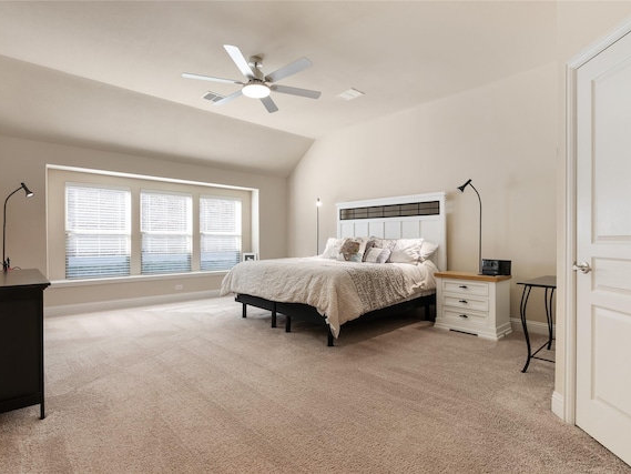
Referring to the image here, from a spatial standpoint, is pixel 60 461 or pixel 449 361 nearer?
pixel 60 461

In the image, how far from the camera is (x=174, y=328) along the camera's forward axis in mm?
4381

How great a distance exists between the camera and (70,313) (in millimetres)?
5264

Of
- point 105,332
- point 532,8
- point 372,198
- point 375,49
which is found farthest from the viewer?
point 372,198

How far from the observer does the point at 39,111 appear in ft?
14.7

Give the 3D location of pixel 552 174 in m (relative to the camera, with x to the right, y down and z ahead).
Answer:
(2.67, -0.70, 3.91)

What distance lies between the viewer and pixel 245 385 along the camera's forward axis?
263 cm

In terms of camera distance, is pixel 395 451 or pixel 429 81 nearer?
pixel 395 451

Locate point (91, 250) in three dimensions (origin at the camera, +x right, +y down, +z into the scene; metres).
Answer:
(-3.60, 0.21, 5.75)

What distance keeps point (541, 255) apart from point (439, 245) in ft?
4.04

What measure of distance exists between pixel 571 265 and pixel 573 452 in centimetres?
99

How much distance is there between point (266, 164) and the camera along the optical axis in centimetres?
708

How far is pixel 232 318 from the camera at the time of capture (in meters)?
4.87

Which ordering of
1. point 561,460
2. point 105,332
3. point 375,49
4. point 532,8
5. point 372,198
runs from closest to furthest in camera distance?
point 561,460 < point 532,8 < point 375,49 < point 105,332 < point 372,198

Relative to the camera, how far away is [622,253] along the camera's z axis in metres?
1.72

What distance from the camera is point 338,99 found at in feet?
16.0

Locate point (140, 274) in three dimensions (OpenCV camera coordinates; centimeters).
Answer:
(-304, 66, 621)

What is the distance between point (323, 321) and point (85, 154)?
4440 mm

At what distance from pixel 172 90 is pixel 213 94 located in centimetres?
91

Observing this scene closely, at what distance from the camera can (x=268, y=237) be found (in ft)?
24.5

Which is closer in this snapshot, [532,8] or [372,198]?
[532,8]

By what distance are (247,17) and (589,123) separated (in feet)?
8.67

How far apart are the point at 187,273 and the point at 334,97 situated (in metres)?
4.05
